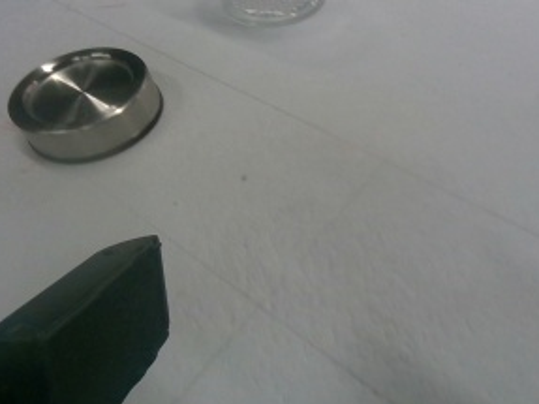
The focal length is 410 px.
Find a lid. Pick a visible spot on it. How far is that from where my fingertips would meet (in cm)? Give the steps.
Where the fingertips would meet: at (362, 249), depth: about 11.2 cm
Lid: at (85, 102), depth: about 20.9 cm
Forward = object depth - fingertip depth = 20.9 - 11.2 = 9.7 cm
Right of the fingertips: about -13.4 cm
Down from the fingertips: about -7.0 cm
Straight-line distance = sqrt(forward^2 + right^2 + down^2) = sqrt(9.7^2 + (-13.4)^2 + (-7.0)^2) = 18.0 cm
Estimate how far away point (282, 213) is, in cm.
18.5
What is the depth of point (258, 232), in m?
0.180
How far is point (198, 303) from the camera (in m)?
0.163
